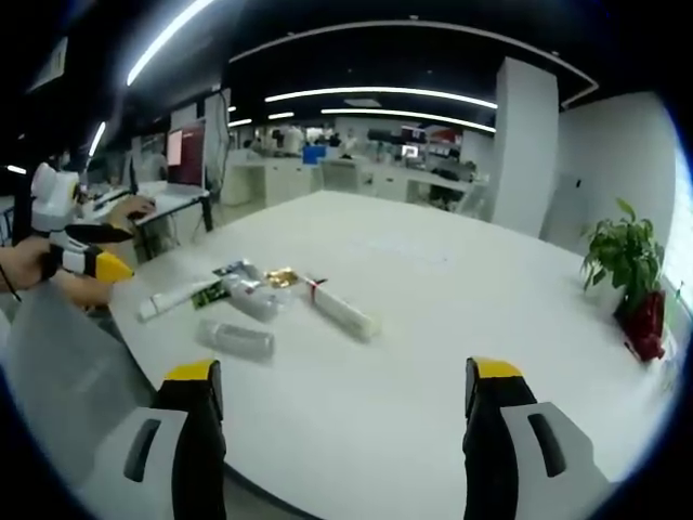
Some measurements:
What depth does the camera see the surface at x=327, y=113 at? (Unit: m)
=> Around 4.902 m.
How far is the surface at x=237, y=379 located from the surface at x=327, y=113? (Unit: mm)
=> 6051 mm
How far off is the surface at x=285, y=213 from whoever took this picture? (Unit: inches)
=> Around 33.9 in.
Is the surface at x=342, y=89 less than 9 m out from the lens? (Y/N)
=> Y
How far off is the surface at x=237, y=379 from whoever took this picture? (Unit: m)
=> 0.249 m or so.
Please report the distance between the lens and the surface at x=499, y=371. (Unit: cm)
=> It's about 7.8 cm away.
